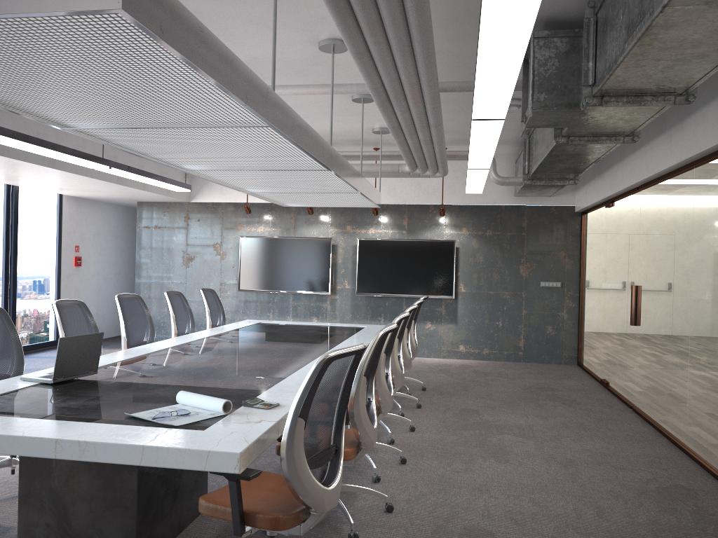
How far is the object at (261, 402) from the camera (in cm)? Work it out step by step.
Endpoints: (244, 400), (277, 406)
True size ≈ 17.9 cm
Apparent size = sqrt((277 - 244)^2 + (406 - 400)^2) = 34 px
Focal length ≈ 620 px
Depth = focal length * true size / apparent size = 620 * 17.9 / 34 = 326.4 cm
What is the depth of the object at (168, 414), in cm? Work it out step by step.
Endpoints: (152, 417), (189, 411)
True size ≈ 18.0 cm
Apparent size = sqrt((189 - 152)^2 + (417 - 411)^2) = 37 px
Depth = focal length * true size / apparent size = 620 * 18.0 / 37 = 301.6 cm
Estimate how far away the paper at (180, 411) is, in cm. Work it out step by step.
Endpoints: (126, 414), (232, 403)
True size ≈ 52.3 cm
Apparent size = sqrt((232 - 126)^2 + (414 - 403)^2) = 107 px
Depth = focal length * true size / apparent size = 620 * 52.3 / 107 = 303.0 cm
